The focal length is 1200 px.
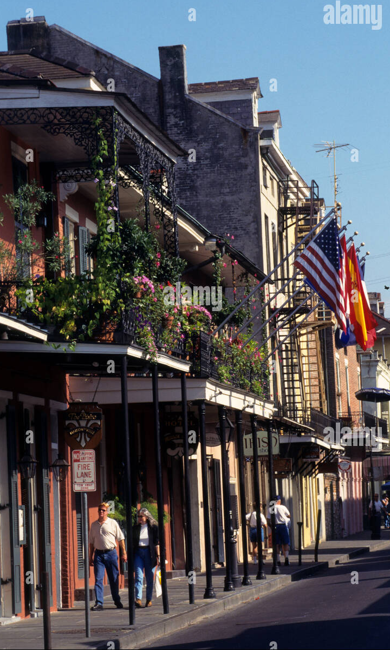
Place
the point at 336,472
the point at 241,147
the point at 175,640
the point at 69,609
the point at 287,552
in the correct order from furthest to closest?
the point at 336,472 → the point at 241,147 → the point at 287,552 → the point at 69,609 → the point at 175,640

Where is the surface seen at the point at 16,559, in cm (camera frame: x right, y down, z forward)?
(-252, 332, 1686)

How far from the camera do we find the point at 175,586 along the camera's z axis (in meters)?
22.8

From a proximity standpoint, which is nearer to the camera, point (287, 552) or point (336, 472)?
point (287, 552)

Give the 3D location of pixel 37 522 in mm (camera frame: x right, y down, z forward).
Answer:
(-2370, 2969, 18004)

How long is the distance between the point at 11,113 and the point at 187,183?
19.7 metres

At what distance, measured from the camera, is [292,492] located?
4186cm

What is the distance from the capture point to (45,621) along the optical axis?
11919 millimetres

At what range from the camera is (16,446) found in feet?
57.2

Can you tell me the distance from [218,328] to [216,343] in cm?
241

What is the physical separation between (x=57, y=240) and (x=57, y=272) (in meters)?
0.49

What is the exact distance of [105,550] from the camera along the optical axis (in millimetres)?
17663

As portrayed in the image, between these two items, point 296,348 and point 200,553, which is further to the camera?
point 296,348

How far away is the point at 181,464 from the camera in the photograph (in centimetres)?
2696

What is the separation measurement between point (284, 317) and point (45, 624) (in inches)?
949

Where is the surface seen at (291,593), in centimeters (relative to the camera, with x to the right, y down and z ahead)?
(172, 477, 2123)

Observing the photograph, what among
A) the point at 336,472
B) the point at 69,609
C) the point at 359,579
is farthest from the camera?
the point at 336,472

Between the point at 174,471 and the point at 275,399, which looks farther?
the point at 275,399

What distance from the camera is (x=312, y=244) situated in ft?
82.8

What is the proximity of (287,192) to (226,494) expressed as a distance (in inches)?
809

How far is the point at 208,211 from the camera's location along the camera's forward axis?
35.5 metres

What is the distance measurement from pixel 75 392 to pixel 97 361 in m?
2.92

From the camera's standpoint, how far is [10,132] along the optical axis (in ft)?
56.1
